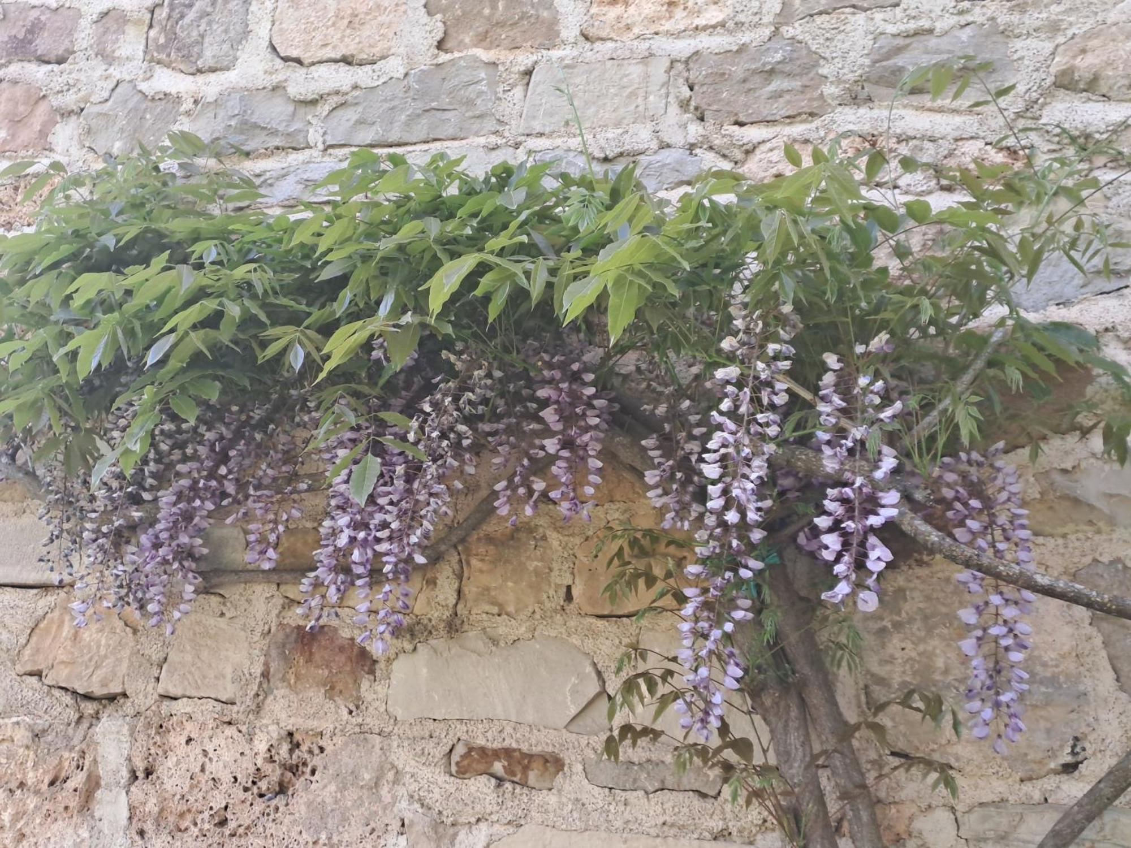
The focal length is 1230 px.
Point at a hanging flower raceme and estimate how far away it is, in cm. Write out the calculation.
Position in the image: (991, 597)
Edges: (981, 454), (1002, 753)
Span in pixels = sqrt((1002 - 981)^2 + (753 - 454)^2) = 300 px
True span ≈ 29.8 cm
Distance from the camera = focal length * true span / span in pixels = 1230 * 29.8 / 300 = 122.2 cm
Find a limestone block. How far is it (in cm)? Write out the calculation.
Position in the image: (499, 682)
Edges: (392, 675), (603, 688)
Span in pixels = sqrt((603 - 392)^2 + (688 - 675)^2) = 211 px
True span ≈ 24.9 cm
Distance from the camera = focal length * true span / span in pixels = 1230 * 24.9 / 211 = 145.2 cm
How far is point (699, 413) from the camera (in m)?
1.29
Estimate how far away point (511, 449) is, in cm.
137.5
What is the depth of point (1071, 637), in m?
1.31
